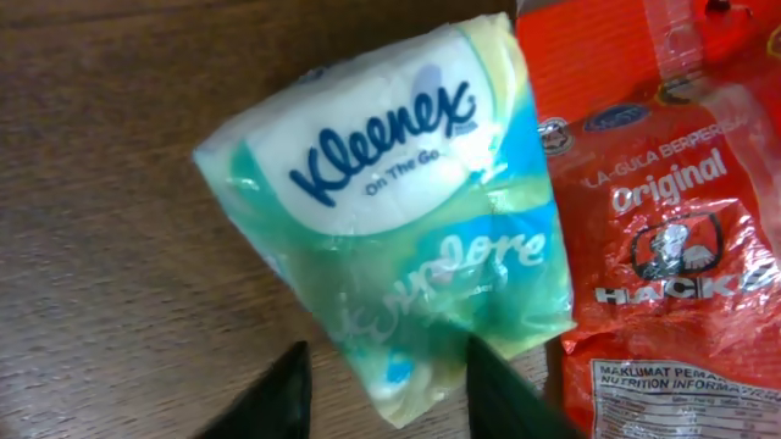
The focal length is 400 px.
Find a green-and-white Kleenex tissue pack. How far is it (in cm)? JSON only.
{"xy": [391, 183], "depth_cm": 6.5}
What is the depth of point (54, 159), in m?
0.080
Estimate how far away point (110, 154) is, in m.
0.082
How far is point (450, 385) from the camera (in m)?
0.088
